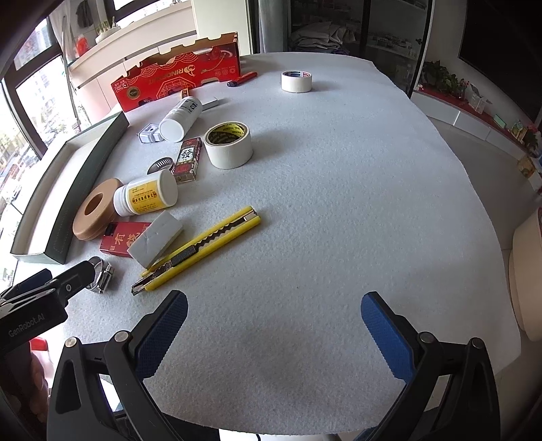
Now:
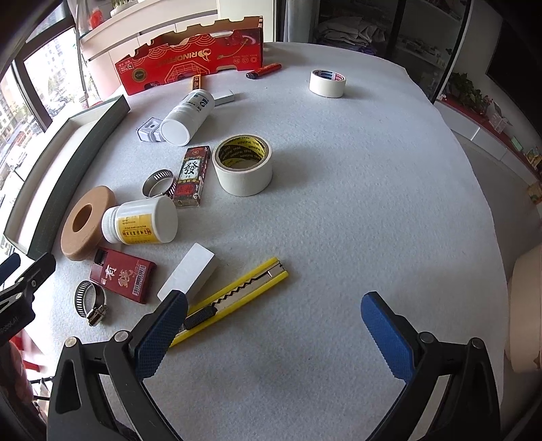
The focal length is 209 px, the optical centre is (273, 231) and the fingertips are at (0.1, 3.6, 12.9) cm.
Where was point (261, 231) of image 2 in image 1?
[246, 190]
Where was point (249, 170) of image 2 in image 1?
[232, 144]
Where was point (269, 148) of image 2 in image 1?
[247, 129]
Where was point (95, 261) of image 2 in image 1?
[106, 234]
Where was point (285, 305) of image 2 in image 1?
[270, 241]
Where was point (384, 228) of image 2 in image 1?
[352, 179]
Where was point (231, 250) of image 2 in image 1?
[222, 206]
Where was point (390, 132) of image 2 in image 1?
[354, 112]
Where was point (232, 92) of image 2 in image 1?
[216, 98]
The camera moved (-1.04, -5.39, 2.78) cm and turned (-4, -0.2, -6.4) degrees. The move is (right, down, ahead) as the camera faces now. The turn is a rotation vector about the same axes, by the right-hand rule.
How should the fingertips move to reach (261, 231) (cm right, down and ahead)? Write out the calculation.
Same point in image 1: (246, 190)
Lens distortion: small
Without the rotation = (246, 190) rotated by (4, 0.2, 6.4) degrees = (252, 172)
Shift in y = 172 - 231 = -59 px
Pixels from centre = 172 - 231 = -59 px
Depth = (focal length · move down - pixels from centre · move ahead) / shift = (209 · (-5.39) - (-59) · 2.78) / (-59) = (-1126.51 - (-164.02)) / (-59) = -962.49 / (-59) = 16.3 cm
Right of the camera = (x - centre x) · depth / focal length = (261 - 273) · 16.3 / 209 = -0.9 cm
Down from the camera = (y - centre y) · depth / focal length = (231 - 231) · 16.3 / 209 = 0.0 cm
Offset = (right, down, depth) - fingertips = (-0.9, 0.0, 16.3) - (0.1, 3.6, 12.9) = (-1.0, -3.6, 3.4) cm
Between the fingers? no
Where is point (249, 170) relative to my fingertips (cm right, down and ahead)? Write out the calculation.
Same point in image 1: (232, 144)
Lens distortion: too large to triangulate
Depth by eye ≈ 14.7 cm
Right of the camera = (x - centre x) · depth / focal length = (249 - 273) · 14.7 / 209 = -1.7 cm
Down from the camera = (y - centre y) · depth / focal length = (170 - 231) · 14.7 / 209 = -4.3 cm
Offset = (right, down, depth) - fingertips = (-1.7, -4.3, 14.7) - (0.1, 3.6, 12.9) = (-1.8, -7.9, 1.8) cm
Between the fingers? no
